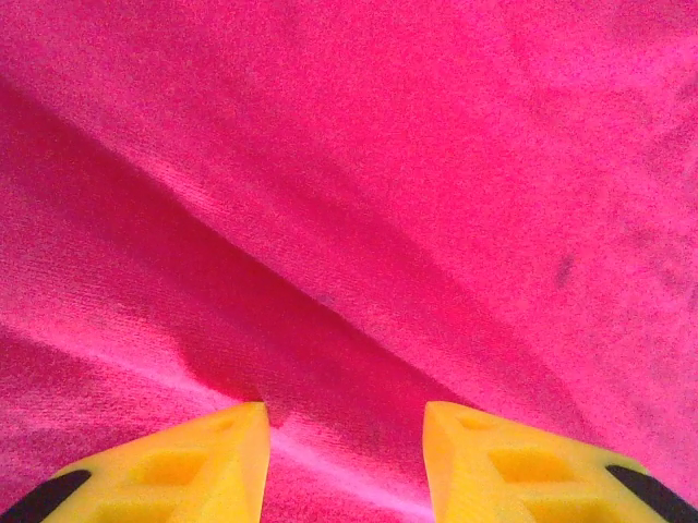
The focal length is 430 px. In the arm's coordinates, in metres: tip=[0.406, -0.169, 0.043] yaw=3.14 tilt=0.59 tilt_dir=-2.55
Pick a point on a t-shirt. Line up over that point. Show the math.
T-shirt: at (360, 218)
Going straight down, the gripper lands at: (314, 396)
Offset right in the image ~ 0.014 m
Offset up in the image ~ 0.044 m
Image right, in the arm's axes = (cos(yaw), sin(yaw)) = (cos(3.14), sin(3.14)) = (-1.000, 0.002)
Image up, in the arm's axes = (-sin(yaw), cos(yaw)) = (-0.002, -1.000)
Move = offset right * image right + offset up * image up = 0.014 * (-1.000, 0.002) + 0.044 * (-0.002, -1.000) = (-0.014, -0.044) m
Goal = tip + move = (0.406, -0.169) + (-0.014, -0.044) = (0.392, -0.213) m
Length of the move = sqrt((-0.014)**2 + (-0.044)**2) = 0.046 m
Lined up already (within 0.02 m)? 0.046 >= 0.02, so no
